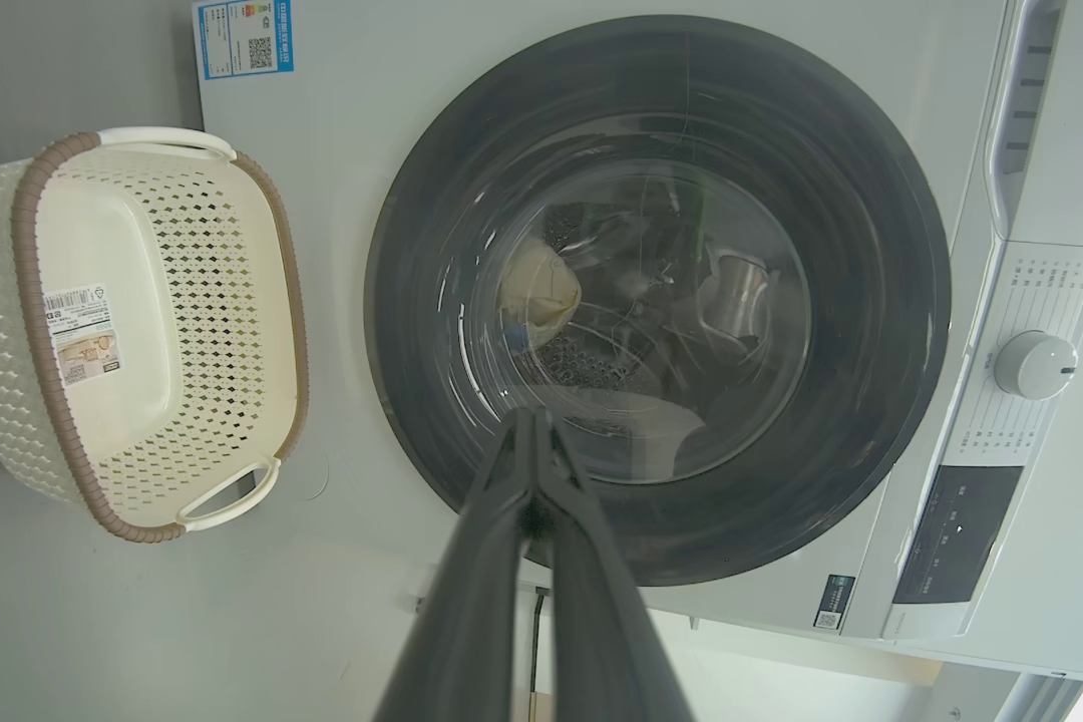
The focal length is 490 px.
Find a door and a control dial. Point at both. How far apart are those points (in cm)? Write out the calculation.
Door: pixel (448, 200), depth ≈ 42.6 cm
Control dial: pixel (1033, 362), depth ≈ 35.6 cm
Difference across the image ≈ 47.3 cm
Depth difference = 42.6 − 35.6 = 7.0 cm
Total distance = √(difference across the image² + depth difference²) = √(47.3² + 7.0²) = 47.8 cm
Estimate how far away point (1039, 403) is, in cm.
37.8
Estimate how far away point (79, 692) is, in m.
0.429
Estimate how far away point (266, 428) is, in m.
0.490
